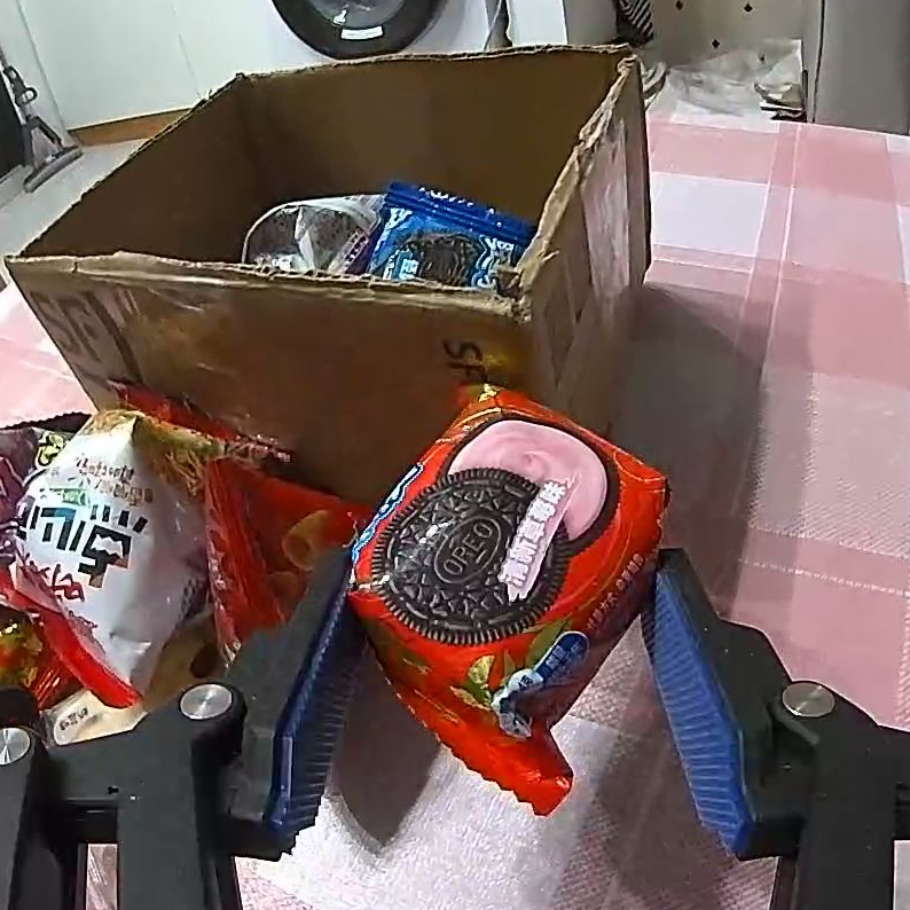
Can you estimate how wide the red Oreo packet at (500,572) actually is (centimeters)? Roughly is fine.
~4 cm
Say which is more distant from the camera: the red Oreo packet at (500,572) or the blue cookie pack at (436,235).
the blue cookie pack
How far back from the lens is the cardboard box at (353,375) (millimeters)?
~197 mm
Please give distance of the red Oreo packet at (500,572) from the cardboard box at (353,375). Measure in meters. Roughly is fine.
~0.11 m
